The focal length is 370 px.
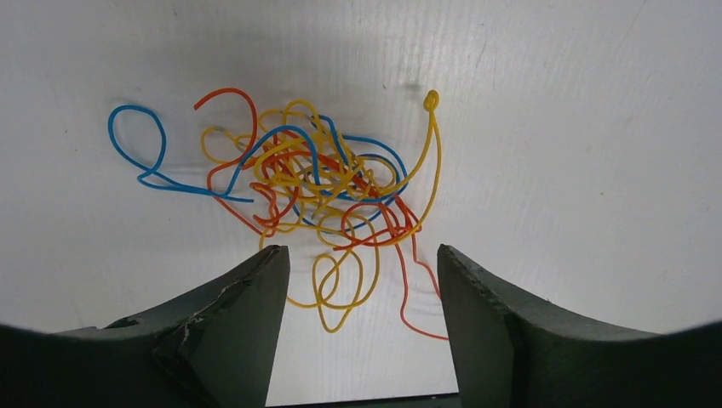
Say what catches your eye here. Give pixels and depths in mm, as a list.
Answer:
- white bench (596, 127): 200 mm

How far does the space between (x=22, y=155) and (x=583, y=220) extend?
300mm

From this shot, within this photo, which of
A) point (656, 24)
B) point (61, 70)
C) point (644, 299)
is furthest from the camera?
point (644, 299)

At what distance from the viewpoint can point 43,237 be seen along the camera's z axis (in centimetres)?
18.4

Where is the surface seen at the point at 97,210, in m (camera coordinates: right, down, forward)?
(-0.133, 0.001, 0.181)

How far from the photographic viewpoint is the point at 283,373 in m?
0.256

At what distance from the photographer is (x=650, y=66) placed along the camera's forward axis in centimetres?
18.8

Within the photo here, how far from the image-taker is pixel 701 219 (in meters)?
0.244

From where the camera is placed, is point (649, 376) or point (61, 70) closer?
point (649, 376)

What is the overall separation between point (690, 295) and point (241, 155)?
0.339 meters

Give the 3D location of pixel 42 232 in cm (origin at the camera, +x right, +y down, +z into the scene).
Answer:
(-16.2, 1.2, 18.3)

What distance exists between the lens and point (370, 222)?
8.16 inches

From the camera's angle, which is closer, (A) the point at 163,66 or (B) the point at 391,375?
(A) the point at 163,66

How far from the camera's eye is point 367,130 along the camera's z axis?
0.182 meters

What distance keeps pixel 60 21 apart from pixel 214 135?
2.71 inches

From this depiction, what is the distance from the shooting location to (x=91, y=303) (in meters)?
0.207

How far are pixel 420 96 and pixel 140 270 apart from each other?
0.175m

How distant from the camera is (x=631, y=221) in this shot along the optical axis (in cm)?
23.6
